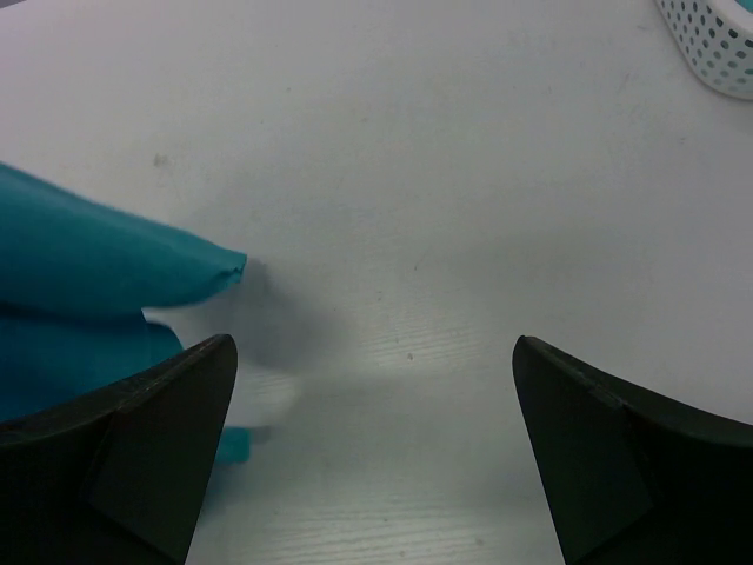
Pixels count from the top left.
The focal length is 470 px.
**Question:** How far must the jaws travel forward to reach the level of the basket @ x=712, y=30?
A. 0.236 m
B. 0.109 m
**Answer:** A

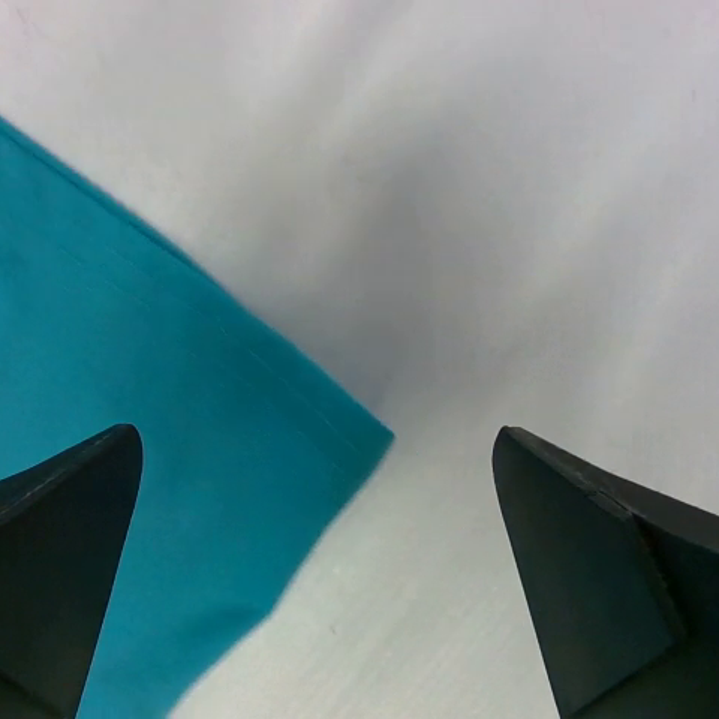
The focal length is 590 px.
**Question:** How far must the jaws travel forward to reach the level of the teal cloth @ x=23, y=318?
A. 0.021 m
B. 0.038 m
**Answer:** B

